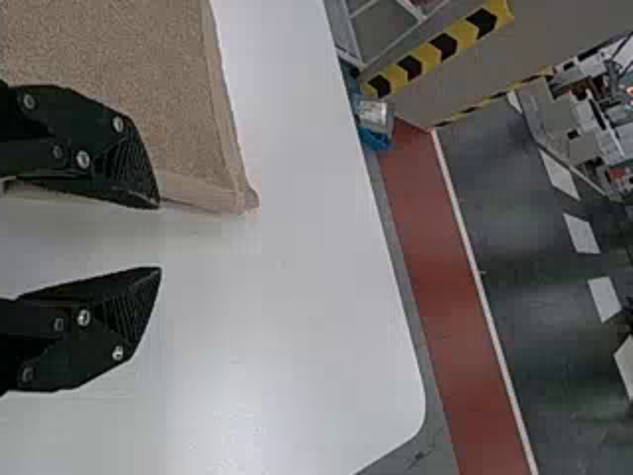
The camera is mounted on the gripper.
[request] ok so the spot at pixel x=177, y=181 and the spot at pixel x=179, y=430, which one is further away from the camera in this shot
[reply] The spot at pixel x=177, y=181.
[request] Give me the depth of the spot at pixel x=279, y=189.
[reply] 14.0 inches.
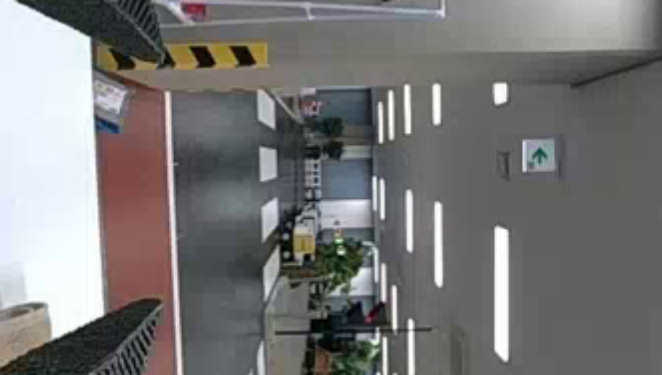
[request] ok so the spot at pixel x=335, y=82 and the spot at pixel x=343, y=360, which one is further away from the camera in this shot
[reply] The spot at pixel x=343, y=360.
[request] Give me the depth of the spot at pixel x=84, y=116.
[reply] 19.6 inches.
